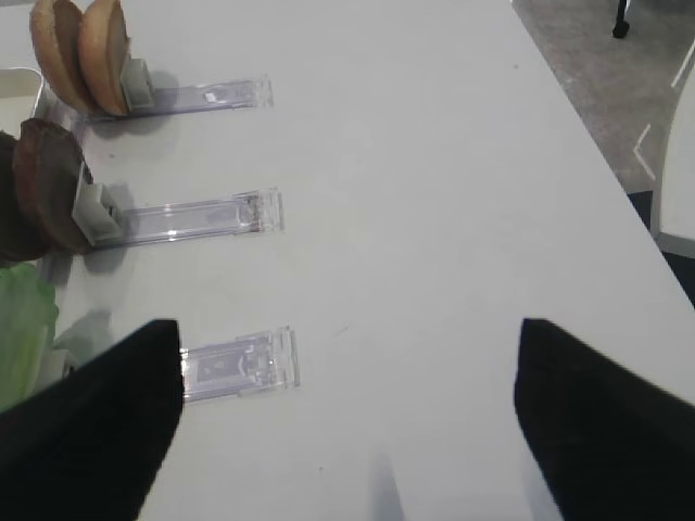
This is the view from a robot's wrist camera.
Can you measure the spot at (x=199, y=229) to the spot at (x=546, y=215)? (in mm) 257 mm
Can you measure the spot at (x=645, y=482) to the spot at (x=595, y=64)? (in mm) 1822 mm
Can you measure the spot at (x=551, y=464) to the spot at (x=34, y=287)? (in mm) 275 mm
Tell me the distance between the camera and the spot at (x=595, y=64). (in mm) 1645 mm
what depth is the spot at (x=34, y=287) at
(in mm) 285 mm
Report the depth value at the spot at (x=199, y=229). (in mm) 380 mm
